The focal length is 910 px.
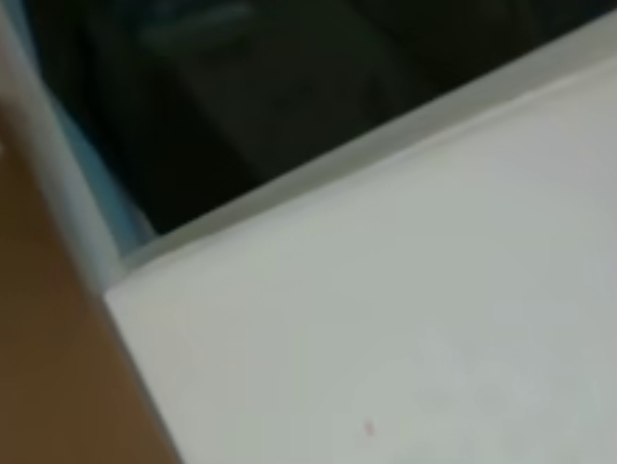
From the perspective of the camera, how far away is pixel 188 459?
99.0cm

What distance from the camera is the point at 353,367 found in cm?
71.2

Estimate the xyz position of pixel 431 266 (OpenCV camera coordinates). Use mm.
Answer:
(80, 24, 613)

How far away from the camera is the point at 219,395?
2.903 ft

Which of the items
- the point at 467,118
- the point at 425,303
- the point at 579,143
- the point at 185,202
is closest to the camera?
the point at 579,143

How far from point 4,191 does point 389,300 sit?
49.9 cm

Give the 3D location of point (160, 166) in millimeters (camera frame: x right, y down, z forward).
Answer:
(-161, -70, 970)

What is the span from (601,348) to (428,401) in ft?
0.523

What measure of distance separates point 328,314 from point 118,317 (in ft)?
1.175

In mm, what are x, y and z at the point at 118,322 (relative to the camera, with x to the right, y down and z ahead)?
(-213, 101, 994)

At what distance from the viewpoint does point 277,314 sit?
762 mm

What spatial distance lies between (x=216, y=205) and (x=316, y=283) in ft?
0.681

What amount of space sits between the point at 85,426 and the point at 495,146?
0.590 metres

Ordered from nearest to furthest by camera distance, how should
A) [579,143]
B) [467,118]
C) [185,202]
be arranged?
[579,143] → [467,118] → [185,202]

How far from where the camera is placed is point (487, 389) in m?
0.614

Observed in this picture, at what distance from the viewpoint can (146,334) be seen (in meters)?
0.960

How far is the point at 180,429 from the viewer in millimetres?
977

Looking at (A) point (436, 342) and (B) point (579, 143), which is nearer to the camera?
(B) point (579, 143)

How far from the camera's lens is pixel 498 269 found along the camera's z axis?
1.874 ft

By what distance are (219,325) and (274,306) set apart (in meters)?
0.099

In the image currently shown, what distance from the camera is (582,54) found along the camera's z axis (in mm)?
499

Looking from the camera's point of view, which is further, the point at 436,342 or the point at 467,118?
the point at 436,342
